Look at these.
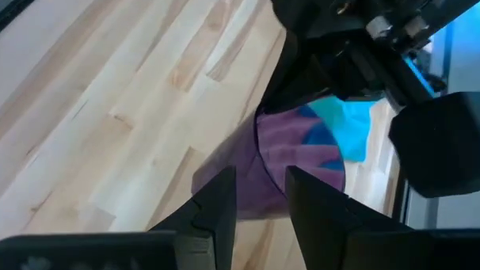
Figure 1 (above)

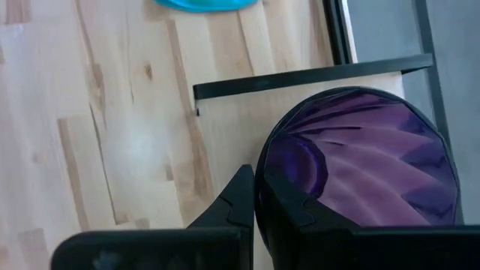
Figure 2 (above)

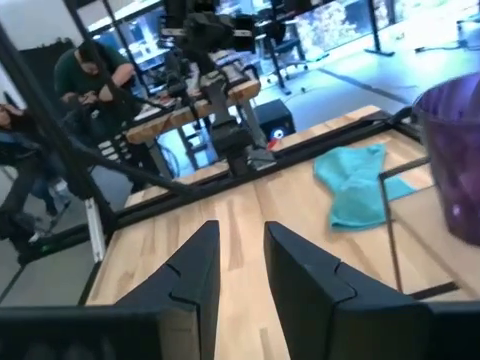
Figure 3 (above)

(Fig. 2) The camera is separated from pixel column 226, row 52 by 35.9 centimetres.
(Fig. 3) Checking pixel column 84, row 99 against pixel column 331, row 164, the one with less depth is pixel column 331, row 164.
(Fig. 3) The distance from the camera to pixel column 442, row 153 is 24.2 centimetres.
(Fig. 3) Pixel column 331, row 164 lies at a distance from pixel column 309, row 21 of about 421.7 centimetres.
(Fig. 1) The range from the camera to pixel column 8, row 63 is 36.6 centimetres.
